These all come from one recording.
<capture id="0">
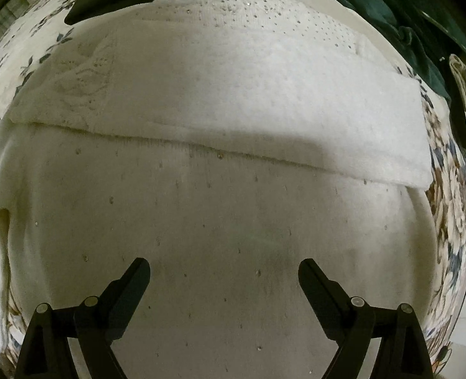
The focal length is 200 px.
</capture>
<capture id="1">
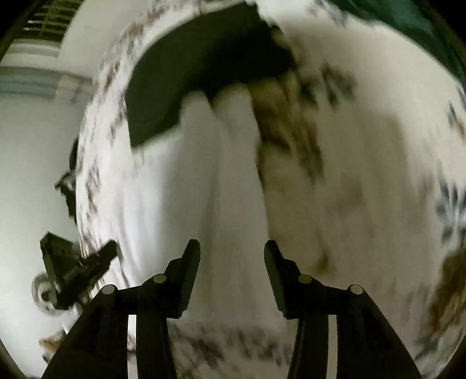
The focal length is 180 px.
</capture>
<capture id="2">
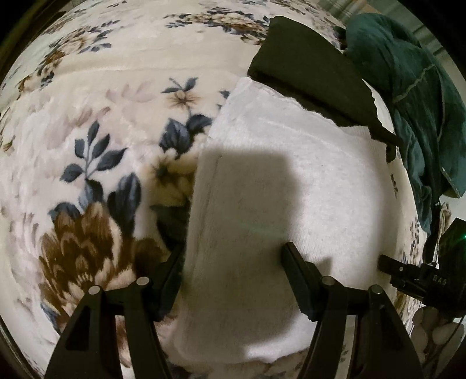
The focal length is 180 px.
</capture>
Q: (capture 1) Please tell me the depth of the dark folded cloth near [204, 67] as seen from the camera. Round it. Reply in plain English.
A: The estimated depth of the dark folded cloth near [204, 67] from the camera is 9 inches.
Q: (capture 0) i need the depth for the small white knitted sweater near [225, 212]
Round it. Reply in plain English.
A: The camera is separated from the small white knitted sweater near [225, 212] by 5 inches.
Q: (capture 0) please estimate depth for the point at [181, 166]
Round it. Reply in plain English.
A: The point at [181, 166] has a depth from the camera of 5 inches.
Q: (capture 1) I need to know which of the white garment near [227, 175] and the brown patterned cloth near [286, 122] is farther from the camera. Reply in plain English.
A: Of the white garment near [227, 175] and the brown patterned cloth near [286, 122], the camera is farther from the white garment.
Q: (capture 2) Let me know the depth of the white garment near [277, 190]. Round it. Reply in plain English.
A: The camera depth at the white garment near [277, 190] is 6 inches.
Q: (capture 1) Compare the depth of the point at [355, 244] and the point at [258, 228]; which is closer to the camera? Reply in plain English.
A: The nearer to the camera, of the point at [355, 244] and the point at [258, 228], is the point at [355, 244].
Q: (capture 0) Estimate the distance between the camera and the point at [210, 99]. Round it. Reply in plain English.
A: Judging by eye, the point at [210, 99] is 6 inches from the camera.
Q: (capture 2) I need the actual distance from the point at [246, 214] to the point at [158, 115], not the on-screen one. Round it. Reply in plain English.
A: Measured in 3D, the distance from the point at [246, 214] to the point at [158, 115] is 5 inches.
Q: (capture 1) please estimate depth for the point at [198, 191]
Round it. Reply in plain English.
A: The point at [198, 191] sits 10 inches from the camera.
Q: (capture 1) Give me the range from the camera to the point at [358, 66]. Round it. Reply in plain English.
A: The point at [358, 66] has a depth from the camera of 6 inches.
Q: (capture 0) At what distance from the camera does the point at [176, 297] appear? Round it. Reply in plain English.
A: Along the camera's viewing axis, the point at [176, 297] is 4 inches out.
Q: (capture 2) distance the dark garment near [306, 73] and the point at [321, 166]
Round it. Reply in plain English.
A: Going straight from the dark garment near [306, 73] to the point at [321, 166] covers 6 inches.
